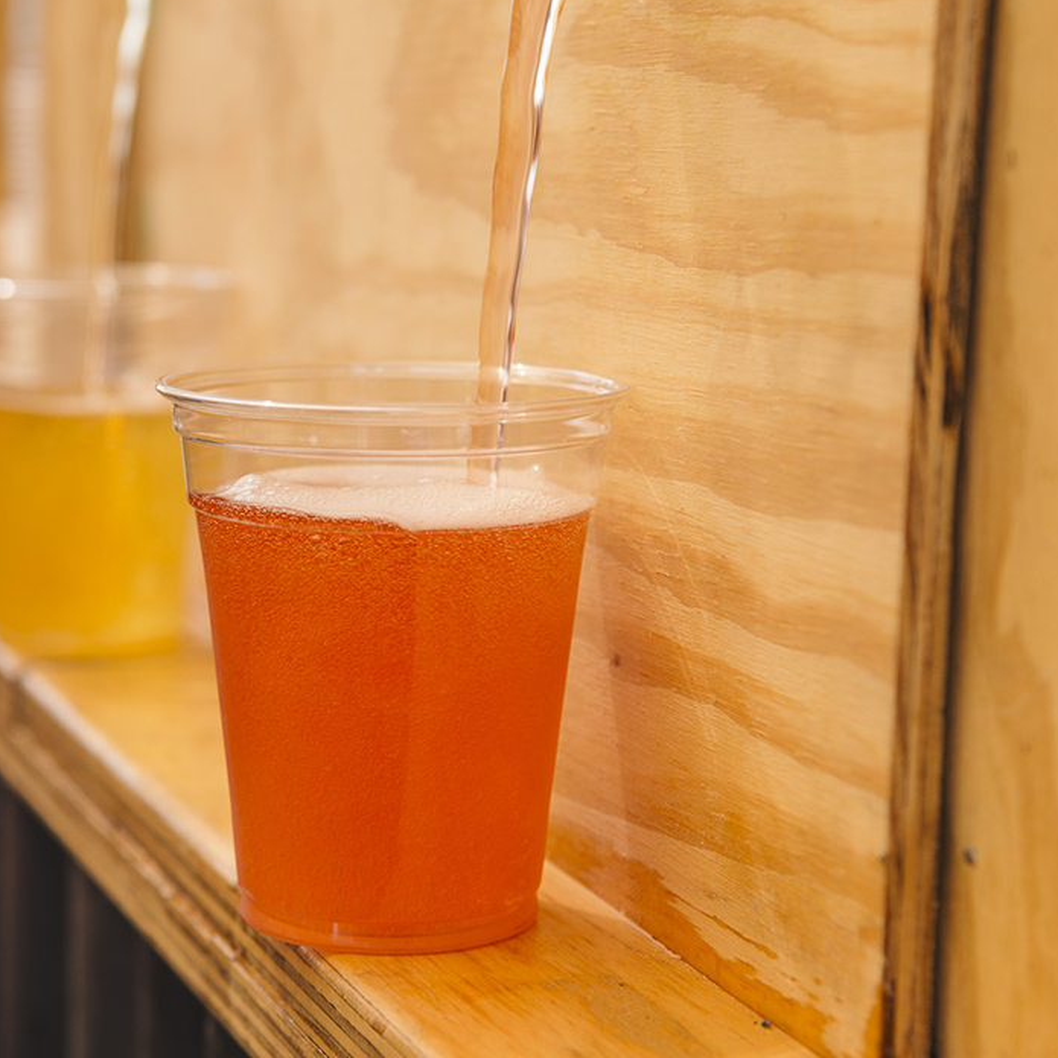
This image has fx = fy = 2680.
Guess how far the plastic cup with yellow beer at pixel (79, 446) is from the lens. Give it in cm. Roughly is fine. Answer in JSON. Answer: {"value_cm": 78}
How big is the cup rim at pixel (390, 413) along its longest side? Give it in cm. Roughly is fine. Answer in JSON. Answer: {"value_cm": 10}
Along its longest axis, how long is the cup base at pixel (393, 940)? Give it in cm. Roughly is fine. Answer in JSON. Answer: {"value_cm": 6}
What depth would a depth sensor at the camera report for the cup rim at pixel (390, 413)? Give it in cm. Roughly is fine. Answer in JSON. Answer: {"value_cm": 56}
What does the clear plastic cup at pixel (391, 638) measure lengthwise? Give it in cm. Roughly is fine. Answer in JSON. Answer: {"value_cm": 12}
Along the viewing direction, how far away is the cup base at pixel (393, 940)? Give it in cm. Roughly is fine. Answer in JSON. Answer: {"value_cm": 57}
